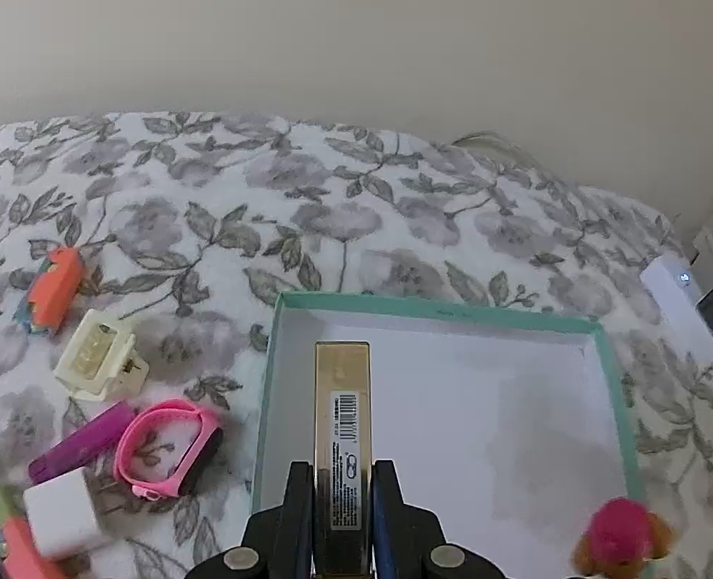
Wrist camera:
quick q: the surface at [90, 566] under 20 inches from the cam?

Yep

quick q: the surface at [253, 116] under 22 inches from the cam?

Yep

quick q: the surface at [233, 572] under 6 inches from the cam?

Yep

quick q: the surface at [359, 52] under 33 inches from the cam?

Yep

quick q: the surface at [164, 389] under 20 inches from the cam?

Yep

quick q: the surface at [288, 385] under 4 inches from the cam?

Nope

